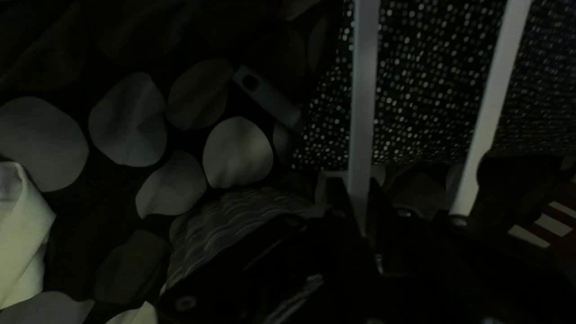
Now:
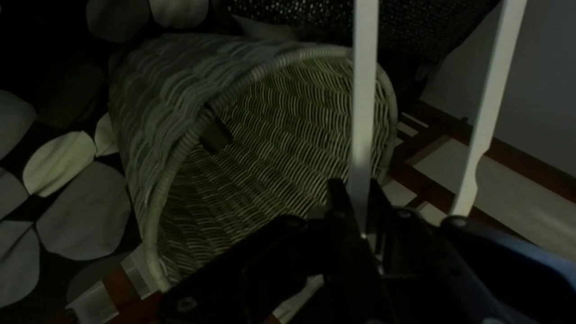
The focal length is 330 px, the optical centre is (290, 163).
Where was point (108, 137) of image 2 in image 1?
hidden
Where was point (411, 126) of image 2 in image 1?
[560, 221]
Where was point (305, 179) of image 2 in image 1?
out of view
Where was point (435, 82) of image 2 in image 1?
out of view
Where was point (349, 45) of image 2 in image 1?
[456, 173]
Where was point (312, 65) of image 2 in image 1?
hidden
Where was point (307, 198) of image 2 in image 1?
out of view
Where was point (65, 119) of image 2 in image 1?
[126, 294]
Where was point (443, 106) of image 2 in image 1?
out of view
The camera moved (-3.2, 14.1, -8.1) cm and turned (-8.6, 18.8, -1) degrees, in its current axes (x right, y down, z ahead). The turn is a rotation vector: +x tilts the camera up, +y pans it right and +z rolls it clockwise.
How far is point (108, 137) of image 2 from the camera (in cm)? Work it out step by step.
Same point in image 1: hidden, so can't triangulate
Depth ≈ 44.1 cm
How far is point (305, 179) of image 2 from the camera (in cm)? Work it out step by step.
Same point in image 1: out of view, so can't triangulate
Depth ≈ 45.4 cm
